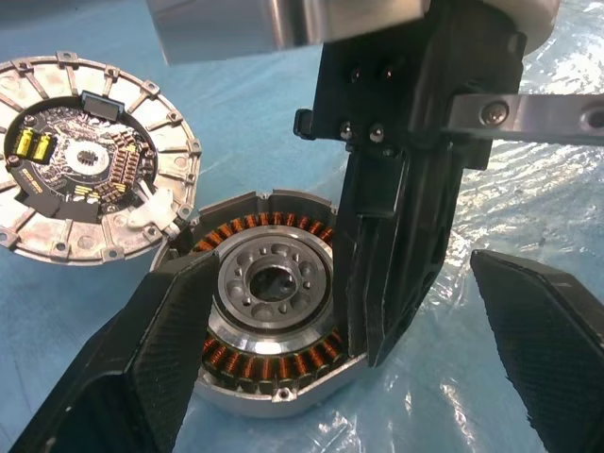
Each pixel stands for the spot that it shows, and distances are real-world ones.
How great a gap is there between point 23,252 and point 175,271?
7.2 centimetres

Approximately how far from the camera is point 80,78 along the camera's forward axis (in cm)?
13.9

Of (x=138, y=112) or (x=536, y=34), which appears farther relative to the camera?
(x=138, y=112)

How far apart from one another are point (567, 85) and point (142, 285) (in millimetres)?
374

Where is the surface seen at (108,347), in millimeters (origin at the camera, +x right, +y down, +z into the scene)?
(-32, 20, 61)

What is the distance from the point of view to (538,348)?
0.075 metres

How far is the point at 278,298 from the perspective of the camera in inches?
5.56

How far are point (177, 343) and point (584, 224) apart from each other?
24.2 centimetres

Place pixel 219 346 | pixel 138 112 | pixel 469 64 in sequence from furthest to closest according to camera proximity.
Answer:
pixel 138 112 → pixel 219 346 → pixel 469 64

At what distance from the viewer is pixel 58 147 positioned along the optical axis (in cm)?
13.3

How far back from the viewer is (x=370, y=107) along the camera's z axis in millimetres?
97

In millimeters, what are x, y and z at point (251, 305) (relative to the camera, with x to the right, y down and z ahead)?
(-18, 27, 132)

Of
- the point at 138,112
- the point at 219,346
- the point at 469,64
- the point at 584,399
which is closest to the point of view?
the point at 584,399

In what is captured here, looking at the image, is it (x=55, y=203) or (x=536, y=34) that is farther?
(x=55, y=203)

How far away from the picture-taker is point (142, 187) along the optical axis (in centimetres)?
14.2

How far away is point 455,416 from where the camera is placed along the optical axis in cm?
14.4

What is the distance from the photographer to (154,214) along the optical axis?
0.456 feet

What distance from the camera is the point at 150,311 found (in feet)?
0.220

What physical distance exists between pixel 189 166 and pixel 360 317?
0.090 metres

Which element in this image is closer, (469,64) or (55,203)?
(469,64)

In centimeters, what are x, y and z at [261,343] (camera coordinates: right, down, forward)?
(-1.4, 3.9, 12.5)

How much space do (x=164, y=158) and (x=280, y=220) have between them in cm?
5.3

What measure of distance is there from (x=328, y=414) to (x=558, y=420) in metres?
0.086
